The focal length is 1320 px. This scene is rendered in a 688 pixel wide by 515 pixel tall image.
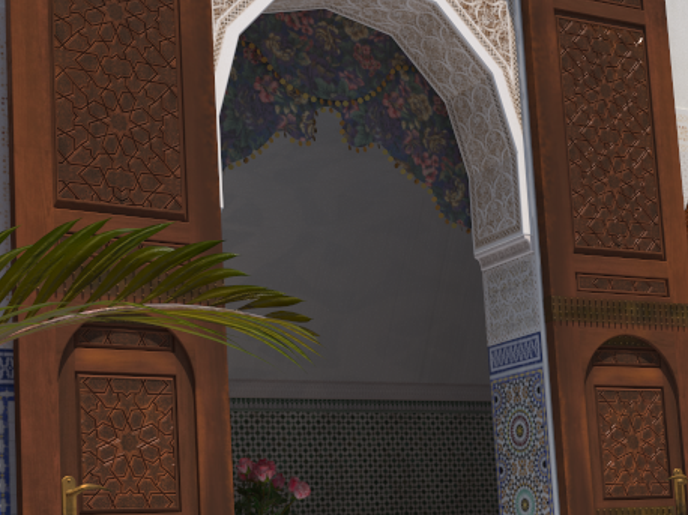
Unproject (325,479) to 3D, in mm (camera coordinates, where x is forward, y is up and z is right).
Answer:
(6160, -1053, -89)

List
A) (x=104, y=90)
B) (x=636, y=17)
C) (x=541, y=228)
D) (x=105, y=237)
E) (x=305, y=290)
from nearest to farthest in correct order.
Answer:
(x=105, y=237), (x=104, y=90), (x=541, y=228), (x=636, y=17), (x=305, y=290)

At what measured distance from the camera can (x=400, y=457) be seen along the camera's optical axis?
6.40 m

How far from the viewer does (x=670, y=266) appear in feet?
14.0

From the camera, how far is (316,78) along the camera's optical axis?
417 centimetres

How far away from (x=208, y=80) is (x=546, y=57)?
1.18 meters

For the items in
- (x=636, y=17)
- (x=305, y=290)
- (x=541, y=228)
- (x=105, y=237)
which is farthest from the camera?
(x=305, y=290)

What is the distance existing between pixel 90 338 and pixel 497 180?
155 cm

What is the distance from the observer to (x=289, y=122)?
13.4 ft

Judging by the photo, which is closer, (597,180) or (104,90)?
(104,90)

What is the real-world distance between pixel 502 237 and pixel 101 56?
143 centimetres

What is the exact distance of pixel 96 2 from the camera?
3451 mm

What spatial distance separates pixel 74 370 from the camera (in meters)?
3.19

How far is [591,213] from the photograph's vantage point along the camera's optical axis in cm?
416

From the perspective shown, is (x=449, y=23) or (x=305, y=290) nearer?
(x=449, y=23)

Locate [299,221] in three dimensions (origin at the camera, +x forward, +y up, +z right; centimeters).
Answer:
(642, 17, -22)

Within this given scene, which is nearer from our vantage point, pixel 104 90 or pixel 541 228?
pixel 104 90

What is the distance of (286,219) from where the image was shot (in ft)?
20.9

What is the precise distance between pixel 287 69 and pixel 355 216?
2497 millimetres

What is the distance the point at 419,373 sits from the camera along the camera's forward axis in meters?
6.56

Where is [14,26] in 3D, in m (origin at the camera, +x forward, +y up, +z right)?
(3.29, 0.57, -0.82)

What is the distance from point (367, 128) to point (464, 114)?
0.33 meters

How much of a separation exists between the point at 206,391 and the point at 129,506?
1.21 ft
